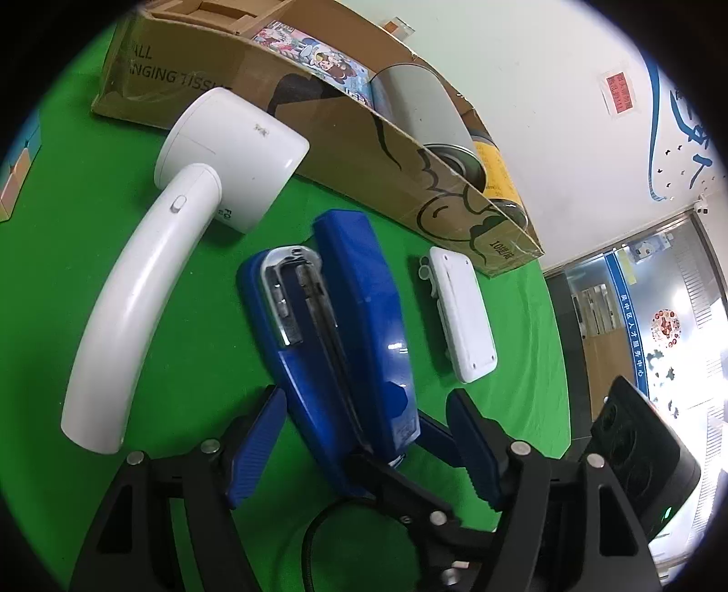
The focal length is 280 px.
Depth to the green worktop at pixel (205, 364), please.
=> 10.7 cm.
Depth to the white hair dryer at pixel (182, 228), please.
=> 8.1 cm.
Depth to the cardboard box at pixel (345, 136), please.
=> 13.8 cm.
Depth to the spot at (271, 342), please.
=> 11.9 cm.
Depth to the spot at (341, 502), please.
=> 12.4 cm.
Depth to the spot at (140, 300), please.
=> 6.9 cm.
